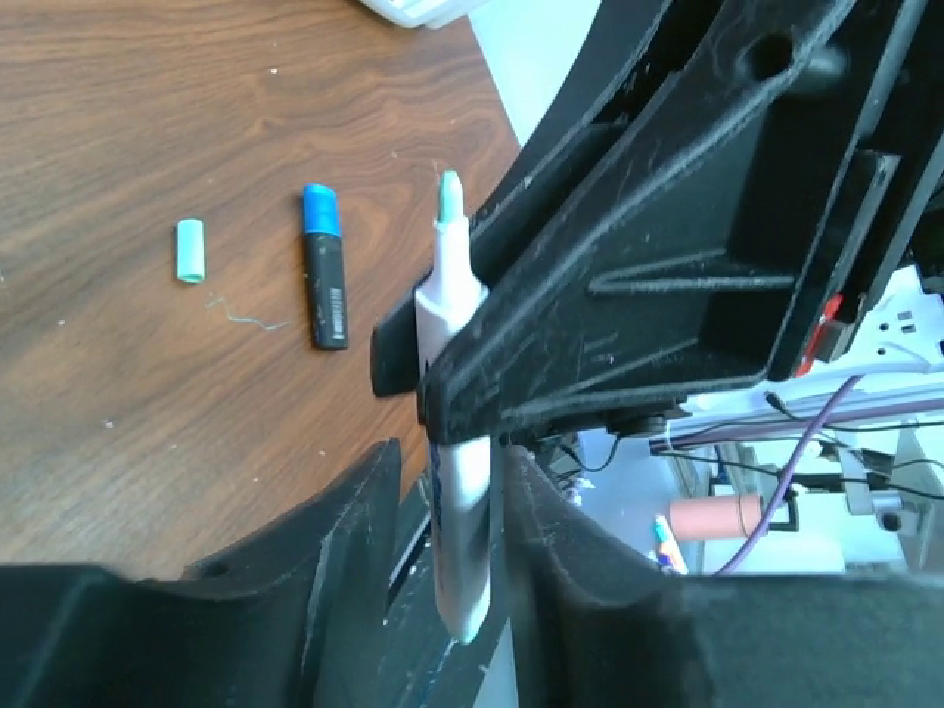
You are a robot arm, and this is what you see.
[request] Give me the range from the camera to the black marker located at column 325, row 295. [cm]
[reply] 35.7 centimeters
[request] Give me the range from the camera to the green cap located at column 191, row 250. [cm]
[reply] 28.9 centimeters
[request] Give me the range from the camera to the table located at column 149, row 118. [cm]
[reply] 29.2 centimeters
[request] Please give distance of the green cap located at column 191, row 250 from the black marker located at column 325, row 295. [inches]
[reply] 3.4 inches
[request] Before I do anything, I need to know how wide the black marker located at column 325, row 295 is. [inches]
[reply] 1.0 inches
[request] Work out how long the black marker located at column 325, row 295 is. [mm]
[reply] 107 millimeters
